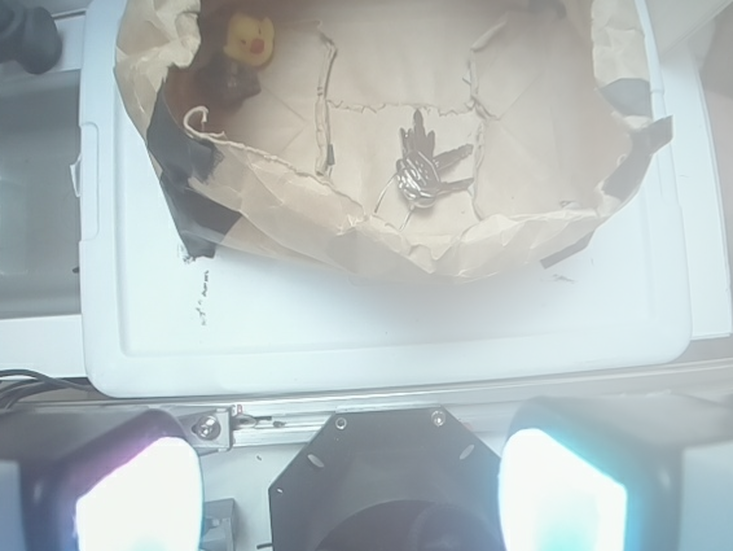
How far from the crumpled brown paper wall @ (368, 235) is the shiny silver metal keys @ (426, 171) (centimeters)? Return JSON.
{"answer_cm": 14.5}

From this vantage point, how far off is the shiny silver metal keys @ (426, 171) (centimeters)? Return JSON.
{"answer_cm": 28.9}

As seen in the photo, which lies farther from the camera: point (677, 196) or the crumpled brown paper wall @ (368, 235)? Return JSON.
{"answer": "point (677, 196)"}

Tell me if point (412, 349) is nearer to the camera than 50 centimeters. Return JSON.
{"answer": true}

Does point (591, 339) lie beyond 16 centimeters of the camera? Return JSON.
{"answer": true}

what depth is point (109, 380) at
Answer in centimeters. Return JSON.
{"answer_cm": 26.6}

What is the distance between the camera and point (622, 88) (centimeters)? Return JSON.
{"answer_cm": 18.7}

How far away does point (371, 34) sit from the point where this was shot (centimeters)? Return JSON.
{"answer_cm": 29.5}

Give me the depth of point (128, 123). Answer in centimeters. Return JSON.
{"answer_cm": 28.0}

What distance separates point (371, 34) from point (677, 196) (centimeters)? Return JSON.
{"answer_cm": 24.1}

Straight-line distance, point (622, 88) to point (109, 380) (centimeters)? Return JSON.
{"answer_cm": 33.0}

